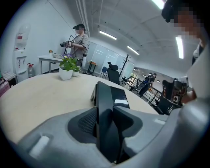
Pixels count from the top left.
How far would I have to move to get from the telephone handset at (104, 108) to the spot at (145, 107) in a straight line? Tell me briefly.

That's roughly 42.2 centimetres.

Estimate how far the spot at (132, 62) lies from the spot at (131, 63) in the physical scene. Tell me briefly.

I'd say 20.7 centimetres.

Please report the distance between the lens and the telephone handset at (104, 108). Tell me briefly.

I'd say 10.3 centimetres.

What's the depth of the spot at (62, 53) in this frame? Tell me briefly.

The depth is 175.9 centimetres.

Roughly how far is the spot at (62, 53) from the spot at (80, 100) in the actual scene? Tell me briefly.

Estimated: 291.5 centimetres.

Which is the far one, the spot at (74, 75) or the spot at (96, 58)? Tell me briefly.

The spot at (96, 58), by depth.

